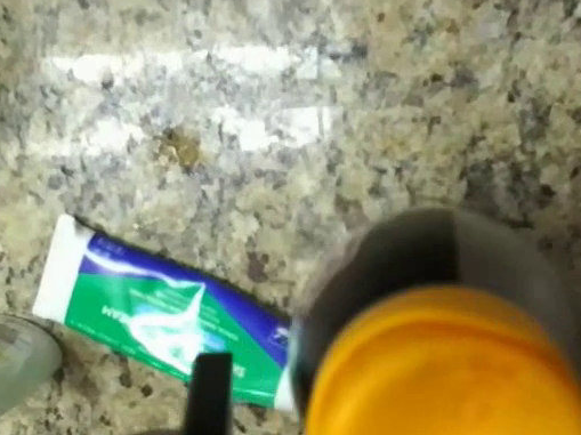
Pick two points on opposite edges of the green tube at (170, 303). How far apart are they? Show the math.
Physical size ≈ 3.5 cm
Opposite edges: (145, 364), (185, 267)
Apparent size = √((185 - 145)² + (364 - 267)²) = 105 px
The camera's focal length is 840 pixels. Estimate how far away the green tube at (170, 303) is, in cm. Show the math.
Distance from the camera = focal length · physical size / apparent size = 840 · 3.5 / 105 = 28.0 cm
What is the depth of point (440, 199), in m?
0.27
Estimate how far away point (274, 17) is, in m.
0.26
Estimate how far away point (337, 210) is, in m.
0.27
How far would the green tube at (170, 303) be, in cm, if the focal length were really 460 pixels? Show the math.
Distance from the camera = focal length · physical size / apparent size = 460 · 3.5 / 105 = 15.3 cm
